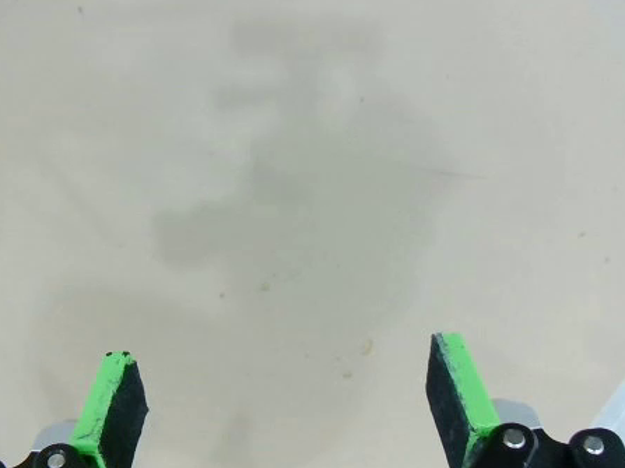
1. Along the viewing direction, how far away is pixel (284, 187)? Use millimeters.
about 283 millimeters
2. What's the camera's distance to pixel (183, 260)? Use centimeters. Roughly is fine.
about 29 centimeters
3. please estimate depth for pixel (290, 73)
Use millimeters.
about 267 millimeters
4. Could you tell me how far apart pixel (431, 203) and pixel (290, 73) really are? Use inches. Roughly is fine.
about 4 inches
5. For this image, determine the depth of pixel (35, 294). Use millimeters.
about 283 millimeters
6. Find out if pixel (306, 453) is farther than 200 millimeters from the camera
yes
